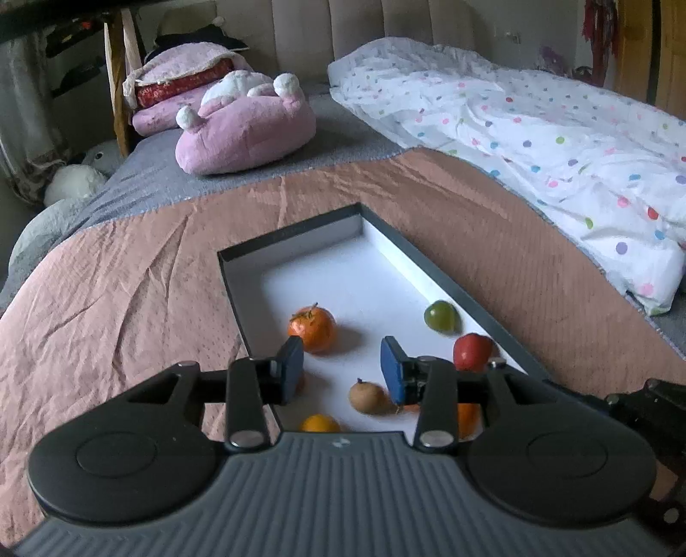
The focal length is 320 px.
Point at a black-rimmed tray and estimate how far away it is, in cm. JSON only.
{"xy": [433, 274], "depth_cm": 28.8}
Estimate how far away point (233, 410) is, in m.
0.069
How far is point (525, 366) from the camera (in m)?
0.207
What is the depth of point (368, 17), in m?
1.459
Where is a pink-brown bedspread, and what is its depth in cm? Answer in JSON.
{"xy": [128, 300], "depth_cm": 32.3}
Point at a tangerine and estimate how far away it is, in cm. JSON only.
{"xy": [311, 329], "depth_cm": 25.1}
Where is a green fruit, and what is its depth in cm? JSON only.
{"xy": [439, 316], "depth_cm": 26.5}
